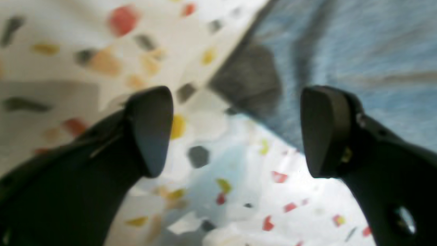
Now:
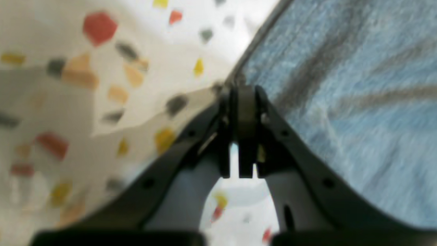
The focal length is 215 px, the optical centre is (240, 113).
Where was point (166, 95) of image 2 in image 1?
[178, 82]
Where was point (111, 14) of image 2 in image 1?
[132, 9]
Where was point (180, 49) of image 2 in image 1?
[192, 39]
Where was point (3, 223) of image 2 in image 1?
hidden
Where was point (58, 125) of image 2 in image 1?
[84, 109]
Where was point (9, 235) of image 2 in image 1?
hidden
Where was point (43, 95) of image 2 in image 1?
[71, 82]
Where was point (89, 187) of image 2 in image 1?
hidden
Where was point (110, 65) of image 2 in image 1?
[130, 54]
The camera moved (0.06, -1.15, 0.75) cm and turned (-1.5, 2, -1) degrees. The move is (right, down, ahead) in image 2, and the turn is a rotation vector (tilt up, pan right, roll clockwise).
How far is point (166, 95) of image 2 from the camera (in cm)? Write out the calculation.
Same point in image 1: (178, 82)
Lens distortion: small
Without the rotation = (178, 82) rotated by (1.5, -2, 1) degrees = (170, 75)
Disparity in y = 75 - 95 = -20 px
Pixels from centre = 75 - 113 = -38 px
Depth = (focal length · move down - pixels from centre · move ahead) / disparity = (215 · (-1.15) - (-38) · 0.75) / (-20) = (-247.25 - (-28.5)) / (-20) = -218.75 / (-20) = 10.9 cm
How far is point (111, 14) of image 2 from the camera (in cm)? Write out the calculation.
Same point in image 1: (132, 9)
Lens distortion: small
Without the rotation = (132, 9) rotated by (1.5, -2, 1) degrees = (123, -2)
Disparity in y = -2 - 14 = -16 px
Pixels from centre = -2 - 113 = -115 px
Depth = (focal length · move down - pixels from centre · move ahead) / disparity = (215 · (-1.15) - (-115) · 0.75) / (-16) = (-247.25 - (-86.25)) / (-16) = -161 / (-16) = 10.1 cm
